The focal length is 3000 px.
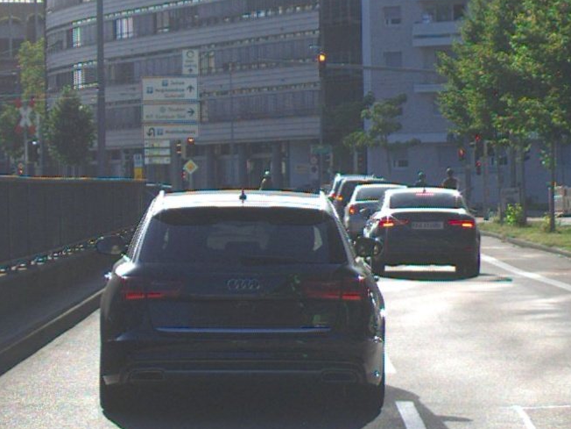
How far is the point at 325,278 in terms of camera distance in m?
18.1

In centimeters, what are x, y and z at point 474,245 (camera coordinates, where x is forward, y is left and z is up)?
(4692, -295, -48)

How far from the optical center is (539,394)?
2068 cm

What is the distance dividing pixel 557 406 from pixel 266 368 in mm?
2361

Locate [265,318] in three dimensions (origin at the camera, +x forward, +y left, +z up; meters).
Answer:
(18.15, 0.12, -0.62)

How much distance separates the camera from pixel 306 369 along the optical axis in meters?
18.2

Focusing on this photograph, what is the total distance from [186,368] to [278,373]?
1.93 ft

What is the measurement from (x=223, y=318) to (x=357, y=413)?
1265mm

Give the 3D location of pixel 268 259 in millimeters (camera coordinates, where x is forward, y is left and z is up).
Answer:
(18257, 104, -267)

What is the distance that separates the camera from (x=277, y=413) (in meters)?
18.7

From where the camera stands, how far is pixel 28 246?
102 ft

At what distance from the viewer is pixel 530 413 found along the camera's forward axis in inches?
744

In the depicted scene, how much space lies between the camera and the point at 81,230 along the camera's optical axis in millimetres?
38143

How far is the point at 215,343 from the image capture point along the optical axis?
18.1 meters

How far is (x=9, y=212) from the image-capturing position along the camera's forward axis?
1136 inches
